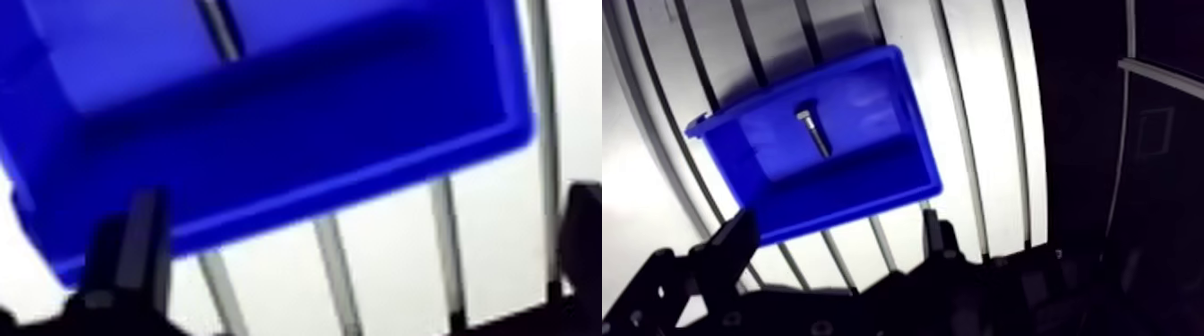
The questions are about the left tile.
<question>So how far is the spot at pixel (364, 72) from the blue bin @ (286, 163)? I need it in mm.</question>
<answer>It comes to 50 millimeters.</answer>
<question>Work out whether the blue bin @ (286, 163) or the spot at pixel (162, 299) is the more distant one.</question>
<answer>Looks like the blue bin @ (286, 163).</answer>
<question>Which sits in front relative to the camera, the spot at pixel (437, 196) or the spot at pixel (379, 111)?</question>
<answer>The spot at pixel (379, 111) is nearer the lens.</answer>
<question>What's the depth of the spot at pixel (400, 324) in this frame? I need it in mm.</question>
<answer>374 millimeters, roughly.</answer>
